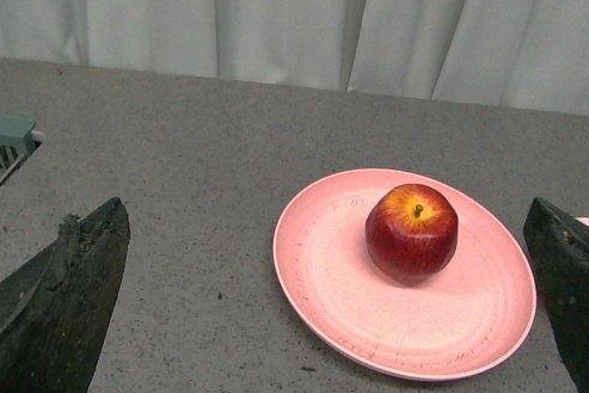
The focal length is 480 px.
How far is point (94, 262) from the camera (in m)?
0.083
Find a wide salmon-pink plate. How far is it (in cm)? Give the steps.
Pixel: (449, 327)
Edge pixels: (282, 213), (525, 335)
Span in pixels = √((525 − 282)² + (335 − 213)²) = 272 px
Actual span ≈ 22.3 cm
Depth = focal length × actual span ÷ span in pixels = 480 × 22.3 ÷ 272 = 39.4 cm
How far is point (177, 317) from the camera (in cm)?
39.2
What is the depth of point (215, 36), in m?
0.712
